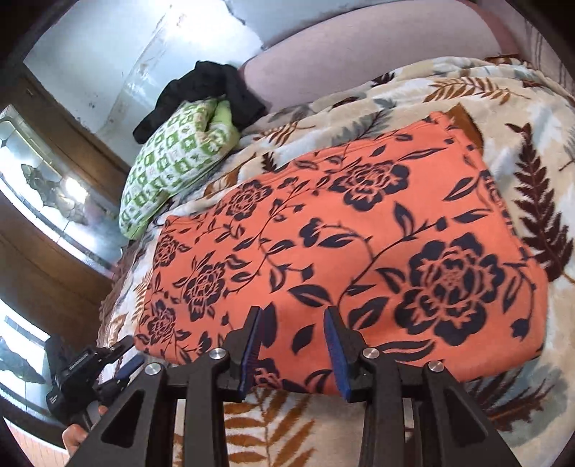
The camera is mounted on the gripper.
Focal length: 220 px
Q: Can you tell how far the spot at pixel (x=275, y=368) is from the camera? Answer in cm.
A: 14.8
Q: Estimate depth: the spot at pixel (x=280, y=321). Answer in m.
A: 0.163
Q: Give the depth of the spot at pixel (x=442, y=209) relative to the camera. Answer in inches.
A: 5.1
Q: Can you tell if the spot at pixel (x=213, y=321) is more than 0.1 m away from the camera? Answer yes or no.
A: Yes.
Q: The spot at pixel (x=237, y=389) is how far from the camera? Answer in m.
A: 0.064
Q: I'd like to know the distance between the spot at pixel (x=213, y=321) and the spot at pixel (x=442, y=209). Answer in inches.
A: 8.8
